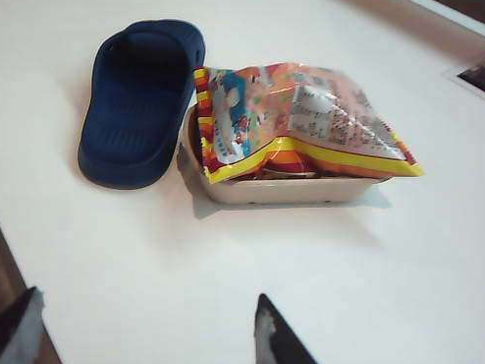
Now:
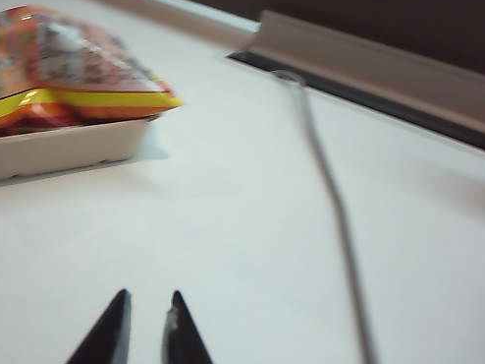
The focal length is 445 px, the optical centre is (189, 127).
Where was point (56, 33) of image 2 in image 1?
[310, 95]
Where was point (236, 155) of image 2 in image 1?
[460, 216]
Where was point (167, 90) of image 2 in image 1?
[407, 157]
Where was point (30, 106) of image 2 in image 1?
[275, 153]
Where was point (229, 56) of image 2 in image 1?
[460, 75]
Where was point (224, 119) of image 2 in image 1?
[449, 164]
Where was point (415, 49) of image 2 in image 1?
out of view
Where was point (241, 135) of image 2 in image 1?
[467, 188]
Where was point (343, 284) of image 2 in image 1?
out of view
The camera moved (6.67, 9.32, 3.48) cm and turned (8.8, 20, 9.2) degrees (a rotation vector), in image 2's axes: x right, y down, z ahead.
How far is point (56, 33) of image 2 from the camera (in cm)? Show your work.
Match in image 1: (310, 95)
Lens distortion: small
With the camera's turn undone = (310, 95) rotated by (-8.8, -20, -9.2) degrees = (151, 158)
Disparity in y = 158 - 33 = 125 px
Pixels from centre = 158 - 127 = 31 px
Depth = (focal length * move down - pixels from centre * move ahead) / disparity = (445 * 9.32 - 31 * 3.48) / 125 = (4147.4 - 107.88) / 125 = 4039.52 / 125 = 32.3 cm
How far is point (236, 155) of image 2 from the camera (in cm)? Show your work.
Match in image 1: (460, 216)
Lens distortion: small
With the camera's turn undone = (460, 216) rotated by (-8.8, -20, -9.2) degrees = (298, 244)
Disparity in y = 244 - 155 = 89 px
Pixels from centre = 244 - 127 = 117 px
Depth = (focal length * move down - pixels from centre * move ahead) / disparity = (445 * 9.32 - 117 * 3.48) / 89 = (4147.4 - 407.16) / 89 = 3740.24 / 89 = 42.0 cm
